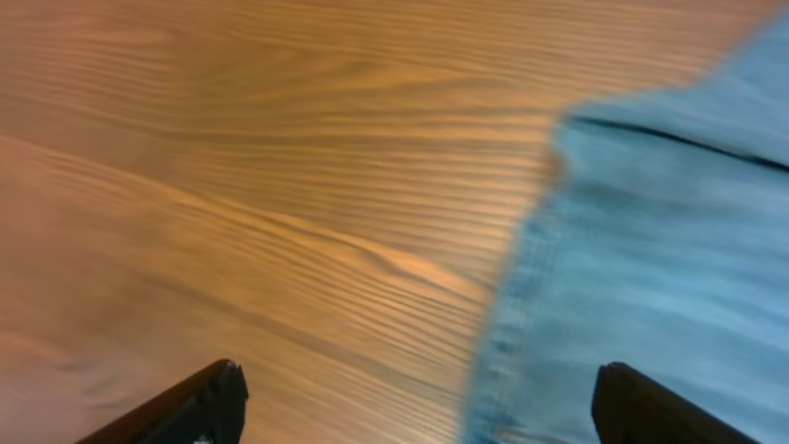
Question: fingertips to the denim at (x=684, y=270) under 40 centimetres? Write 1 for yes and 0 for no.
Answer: 1

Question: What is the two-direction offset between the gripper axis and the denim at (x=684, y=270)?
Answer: 14.2 centimetres right; 5.0 centimetres down

